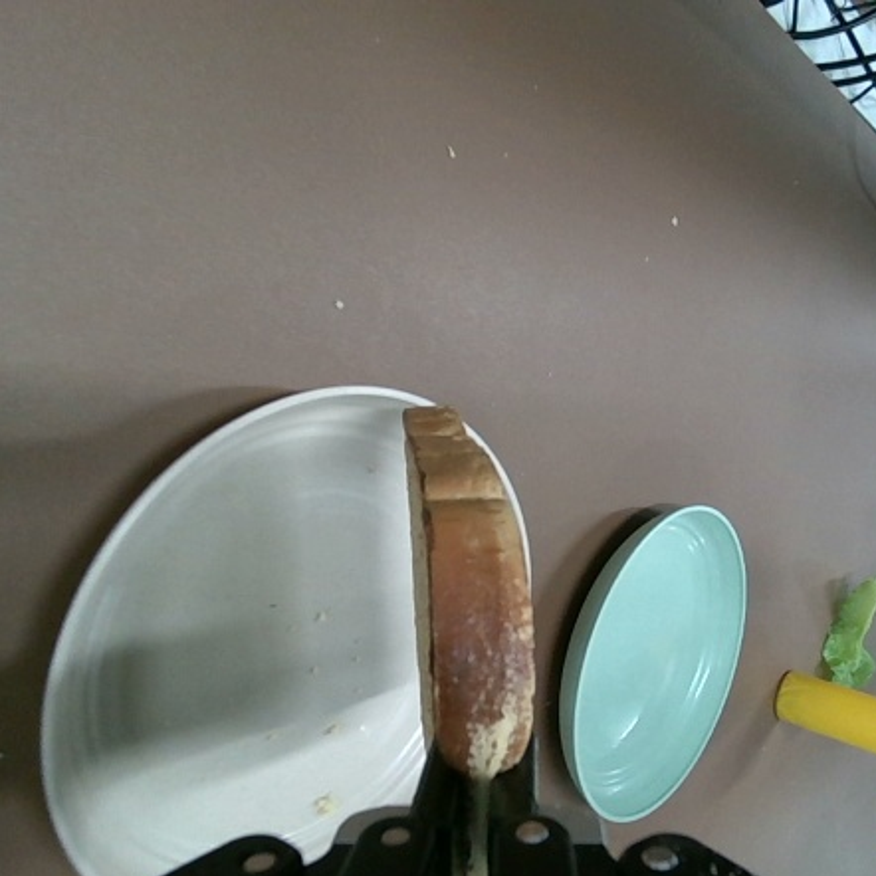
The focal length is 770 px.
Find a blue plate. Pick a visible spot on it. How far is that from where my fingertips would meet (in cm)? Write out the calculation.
Where the fingertips would meet: at (481, 774), depth ~ 16.4 cm
Blue plate: at (653, 655), depth ~ 51.4 cm
Ahead = object depth - fingertip depth = 51.4 - 16.4 = 35.0 cm
Right of the fingertips ~ 9.3 cm
Down from the fingertips ~ 5.2 cm
Total distance = sqrt(ahead**2 + right**2 + down**2) = sqrt(35.0**2 + 9.3**2 + 5.2**2) = 36.6 cm
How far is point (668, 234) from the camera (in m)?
0.456
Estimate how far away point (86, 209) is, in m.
0.220
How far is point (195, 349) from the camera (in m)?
0.251
